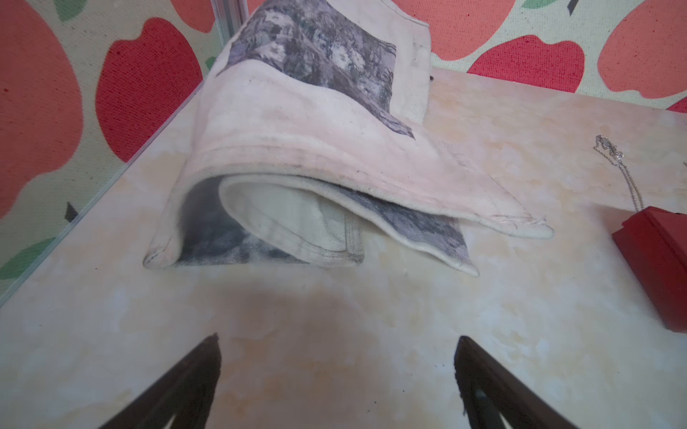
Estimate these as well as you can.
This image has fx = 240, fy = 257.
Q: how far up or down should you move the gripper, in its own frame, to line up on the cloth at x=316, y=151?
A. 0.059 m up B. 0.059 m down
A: A. 0.059 m up
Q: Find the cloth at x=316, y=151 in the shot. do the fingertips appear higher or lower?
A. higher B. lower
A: B. lower
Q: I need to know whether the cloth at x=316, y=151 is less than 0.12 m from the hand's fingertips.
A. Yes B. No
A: A. Yes
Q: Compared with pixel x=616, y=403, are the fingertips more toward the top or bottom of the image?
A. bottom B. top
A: B. top
